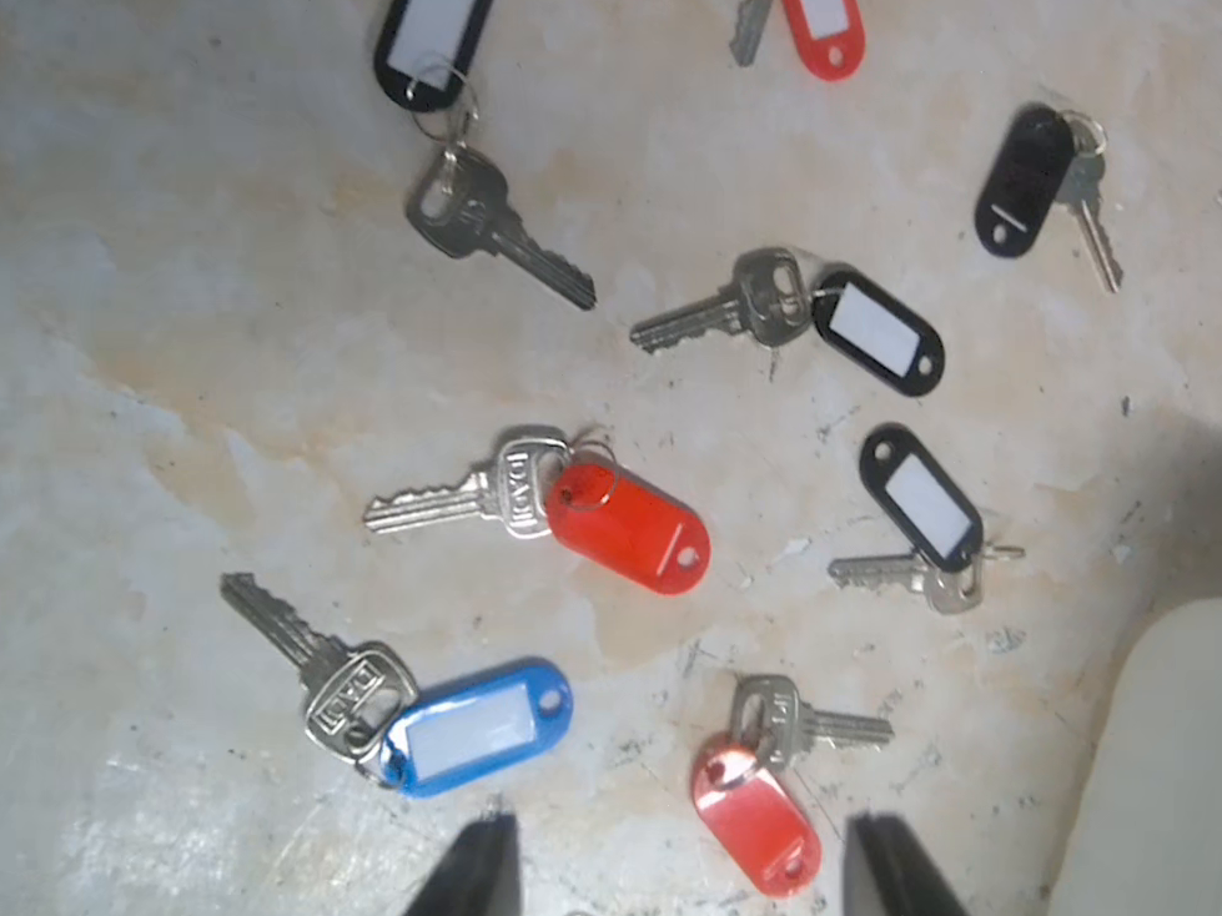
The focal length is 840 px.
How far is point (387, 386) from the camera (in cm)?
20.8
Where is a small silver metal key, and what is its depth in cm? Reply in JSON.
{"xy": [473, 221], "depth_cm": 21.5}
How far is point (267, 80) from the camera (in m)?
0.201
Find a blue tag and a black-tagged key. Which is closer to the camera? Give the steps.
Blue tag: at (489, 720), depth ≈ 21.3 cm
Black-tagged key: at (905, 477), depth ≈ 25.1 cm
Comparison: 21.3 < 25.1
Closer: blue tag
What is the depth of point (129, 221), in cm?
19.2
